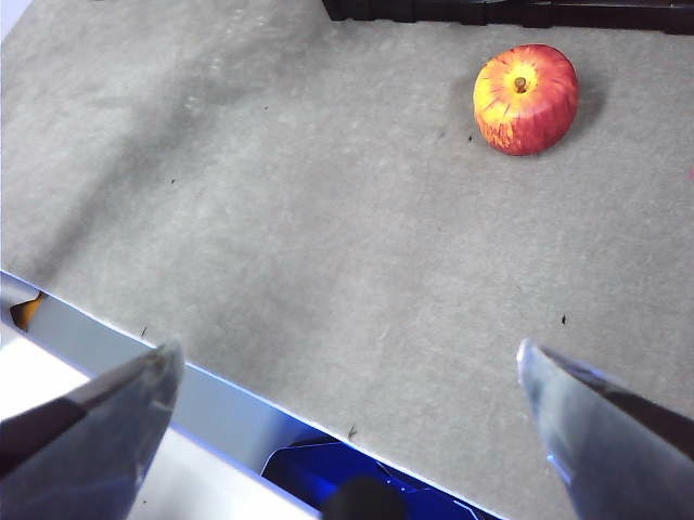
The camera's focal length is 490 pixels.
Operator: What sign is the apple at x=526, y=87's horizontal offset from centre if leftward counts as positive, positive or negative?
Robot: negative
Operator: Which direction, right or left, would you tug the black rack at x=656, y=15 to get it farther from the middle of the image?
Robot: right
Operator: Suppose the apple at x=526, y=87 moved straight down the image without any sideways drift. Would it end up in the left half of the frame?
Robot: no
